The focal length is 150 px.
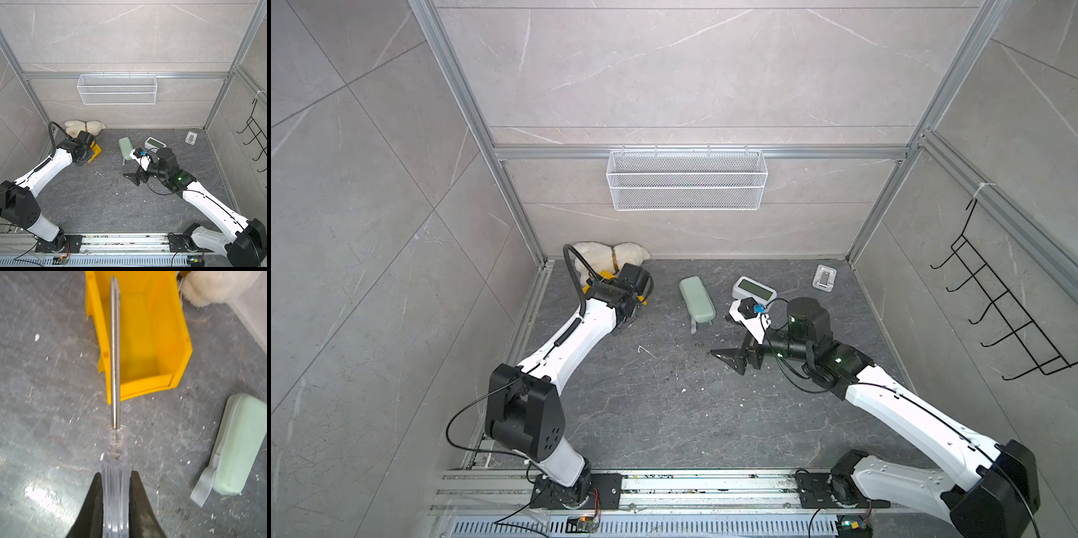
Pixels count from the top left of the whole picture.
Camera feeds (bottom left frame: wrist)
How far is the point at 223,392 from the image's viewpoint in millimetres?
321

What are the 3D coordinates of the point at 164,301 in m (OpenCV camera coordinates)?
(0.044, -0.137, 0.217)

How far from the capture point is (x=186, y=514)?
288 mm

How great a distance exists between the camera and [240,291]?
9.09 inches

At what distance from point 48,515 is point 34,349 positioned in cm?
23.9

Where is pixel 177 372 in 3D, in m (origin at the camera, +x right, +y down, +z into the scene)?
(0.064, -0.045, 0.231)

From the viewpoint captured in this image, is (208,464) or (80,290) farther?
(208,464)

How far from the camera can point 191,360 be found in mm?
301

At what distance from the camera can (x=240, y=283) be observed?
22.1cm

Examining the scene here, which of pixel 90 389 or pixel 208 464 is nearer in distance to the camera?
pixel 90 389

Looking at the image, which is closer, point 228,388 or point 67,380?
point 67,380

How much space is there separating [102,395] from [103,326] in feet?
0.340

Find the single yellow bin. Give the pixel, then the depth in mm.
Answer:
[148, 386], 233 mm

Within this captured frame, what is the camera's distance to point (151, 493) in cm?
26.8

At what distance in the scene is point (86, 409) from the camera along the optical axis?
0.776 feet

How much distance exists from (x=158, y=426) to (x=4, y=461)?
0.248 m

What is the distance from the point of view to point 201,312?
0.312 m

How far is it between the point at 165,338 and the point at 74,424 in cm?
19.2
